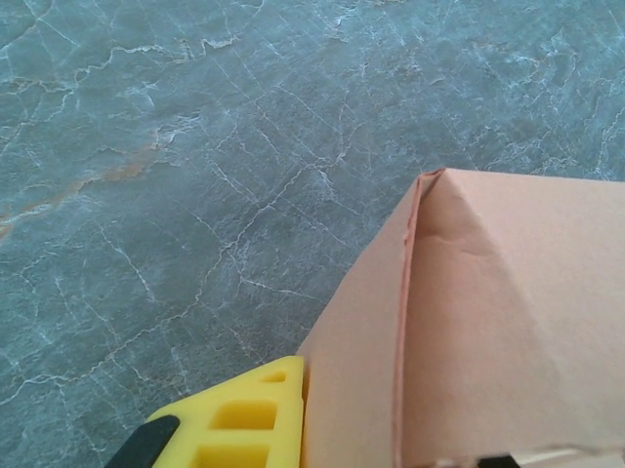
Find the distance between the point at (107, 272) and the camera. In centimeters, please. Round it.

12 cm

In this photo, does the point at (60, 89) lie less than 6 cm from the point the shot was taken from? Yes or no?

no

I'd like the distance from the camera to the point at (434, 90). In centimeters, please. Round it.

19 cm

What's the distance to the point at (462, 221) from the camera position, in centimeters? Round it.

7 cm

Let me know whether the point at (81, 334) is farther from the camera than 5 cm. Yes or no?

yes

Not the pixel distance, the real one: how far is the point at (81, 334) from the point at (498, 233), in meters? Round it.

0.12 m

